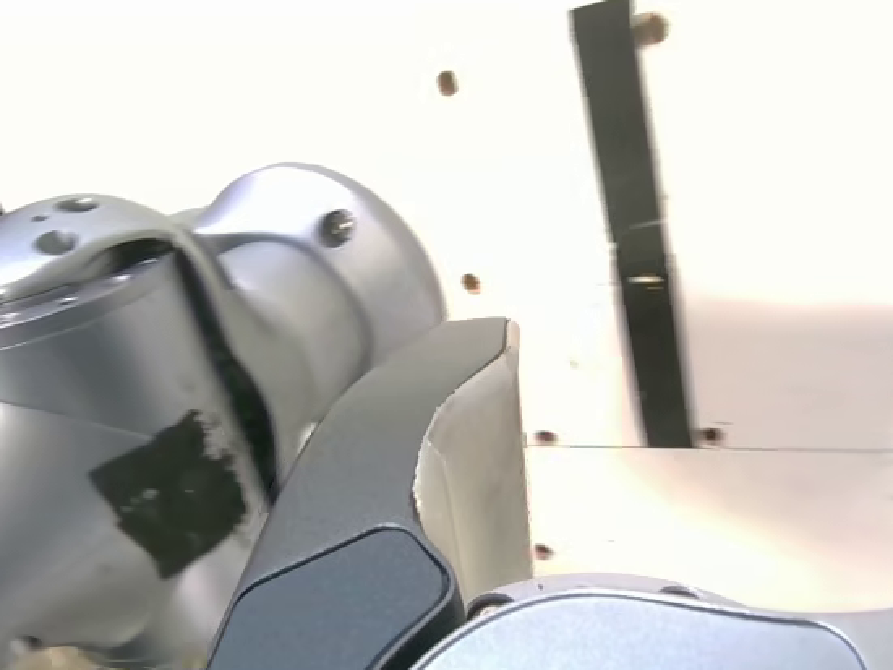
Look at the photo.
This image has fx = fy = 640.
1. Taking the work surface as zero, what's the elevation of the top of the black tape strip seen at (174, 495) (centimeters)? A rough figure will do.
12
